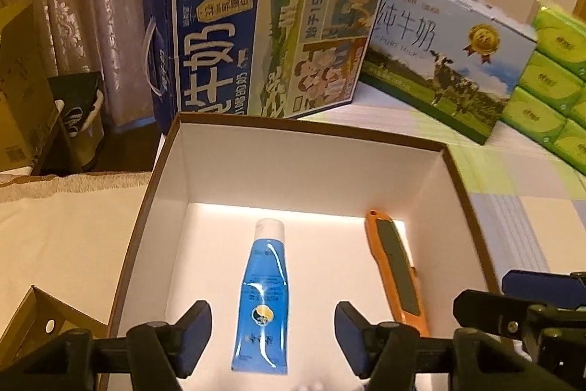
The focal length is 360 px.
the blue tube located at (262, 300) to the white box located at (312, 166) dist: 12.9 centimeters
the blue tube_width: 4.2 centimeters
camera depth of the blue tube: 30.3 centimeters
